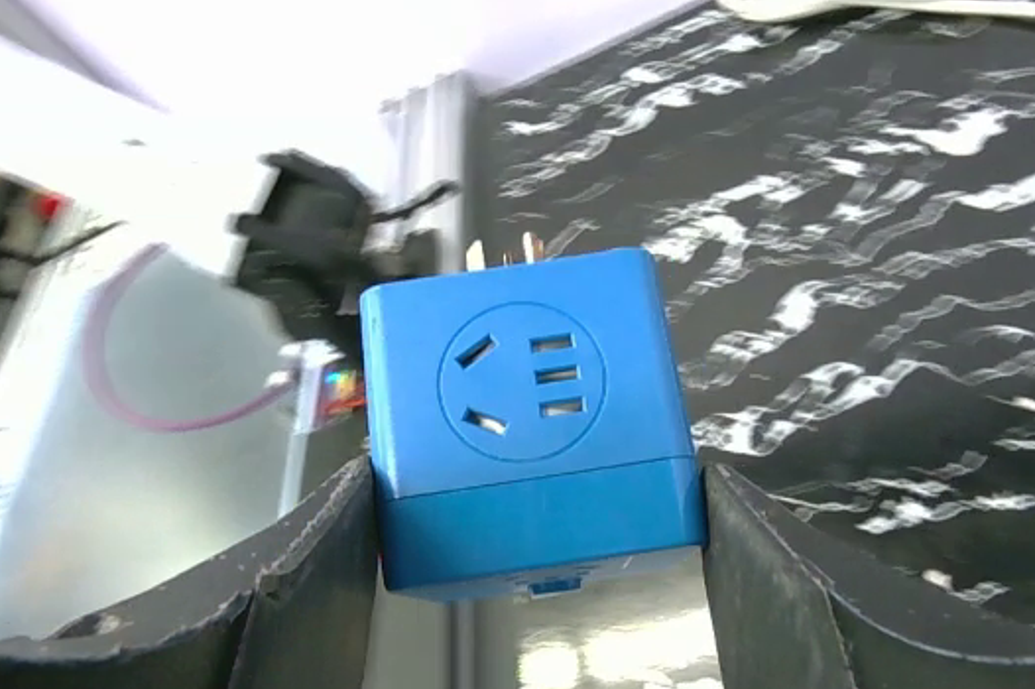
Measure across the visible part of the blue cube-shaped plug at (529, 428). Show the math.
Physical size ≈ 5.7 cm
Opposite edges: (372, 452), (684, 406)
Size in the image = √((684 − 372)² + (452 − 406)²) = 315 px
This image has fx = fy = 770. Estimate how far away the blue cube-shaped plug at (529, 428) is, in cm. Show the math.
Distance from the camera = focal length × physical size / size in the image = 770 × 5.7 / 315 = 13.9 cm
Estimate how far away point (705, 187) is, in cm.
49.6
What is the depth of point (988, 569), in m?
0.313
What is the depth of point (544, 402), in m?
0.141
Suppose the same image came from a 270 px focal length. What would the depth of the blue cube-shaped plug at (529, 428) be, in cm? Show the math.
Distance from the camera = focal length × physical size / size in the image = 270 × 5.7 / 315 = 4.9 cm
